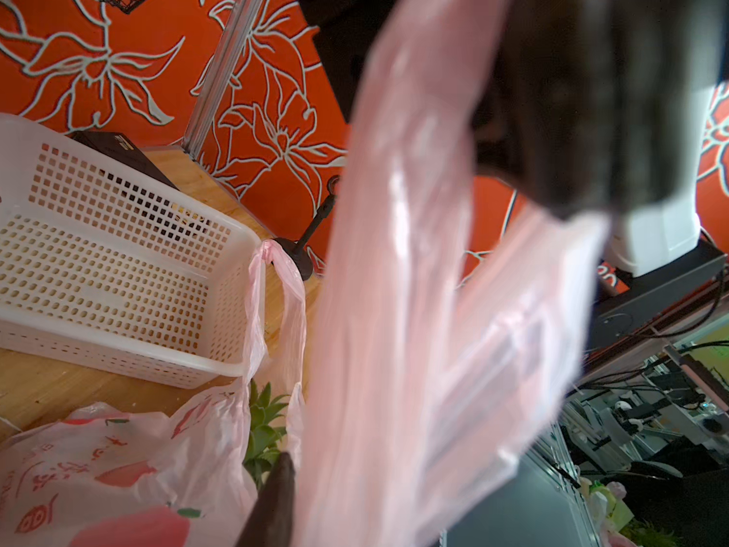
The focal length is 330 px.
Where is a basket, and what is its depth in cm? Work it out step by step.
Pixel: (23, 246)
Opposite edges: (28, 353), (75, 141)
Size in the image = √((75 − 28)² + (353 − 141)²) = 217 px
Real size ≈ 25.7 cm
Depth = focal length × real size / size in the image = 330 × 25.7 / 217 = 39.1 cm
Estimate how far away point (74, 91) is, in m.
0.53
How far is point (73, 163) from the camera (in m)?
0.43
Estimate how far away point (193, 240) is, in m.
0.51
